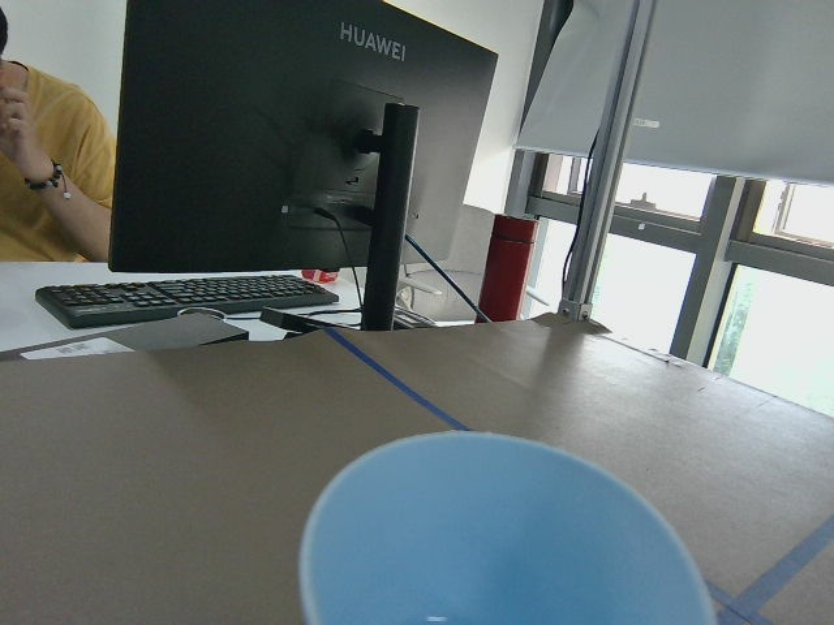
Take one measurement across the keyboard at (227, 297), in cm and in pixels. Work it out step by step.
Real span ≈ 43.3 cm
Opposite edges: (45, 308), (331, 291)
Apparent span = √((331 - 45)² + (308 - 291)²) = 287 px
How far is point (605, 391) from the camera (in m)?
0.580
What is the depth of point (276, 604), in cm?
25.3
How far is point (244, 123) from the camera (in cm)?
57.8
